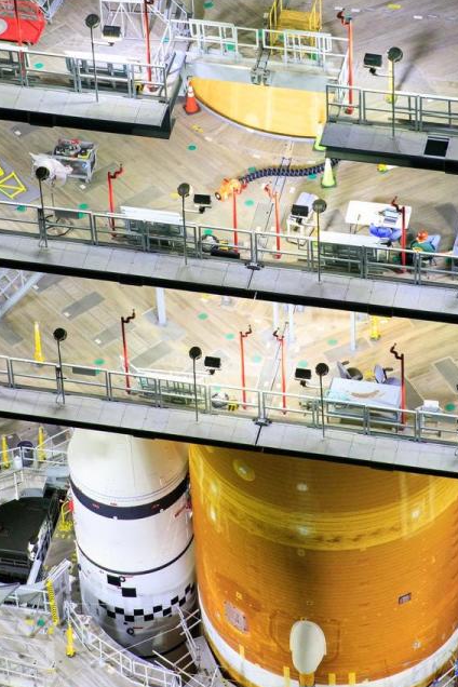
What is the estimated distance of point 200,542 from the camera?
188ft

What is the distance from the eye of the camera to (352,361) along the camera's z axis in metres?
53.5

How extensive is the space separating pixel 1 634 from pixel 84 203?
11.2 meters

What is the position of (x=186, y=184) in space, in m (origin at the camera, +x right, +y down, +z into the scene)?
(-0.84, -3.11, 51.53)

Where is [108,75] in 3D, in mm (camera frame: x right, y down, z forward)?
(-2301, -5119, 50166)

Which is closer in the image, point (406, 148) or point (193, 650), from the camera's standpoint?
point (406, 148)

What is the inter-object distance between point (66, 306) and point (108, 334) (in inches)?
52.1

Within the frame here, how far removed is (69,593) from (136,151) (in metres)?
11.4

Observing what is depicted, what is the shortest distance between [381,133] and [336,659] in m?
12.9

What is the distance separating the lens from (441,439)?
169 ft

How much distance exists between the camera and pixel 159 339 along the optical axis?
54161 mm

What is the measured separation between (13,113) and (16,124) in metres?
4.67

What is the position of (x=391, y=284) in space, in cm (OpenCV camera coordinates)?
(312, -113, 5061)

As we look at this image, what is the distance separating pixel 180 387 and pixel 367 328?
4.25 metres

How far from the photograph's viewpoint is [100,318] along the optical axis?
55.0 meters

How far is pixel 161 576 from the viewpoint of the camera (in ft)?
193

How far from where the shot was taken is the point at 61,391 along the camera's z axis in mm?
53197

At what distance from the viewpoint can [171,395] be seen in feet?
173

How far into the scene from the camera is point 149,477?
2226 inches

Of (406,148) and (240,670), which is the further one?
(240,670)
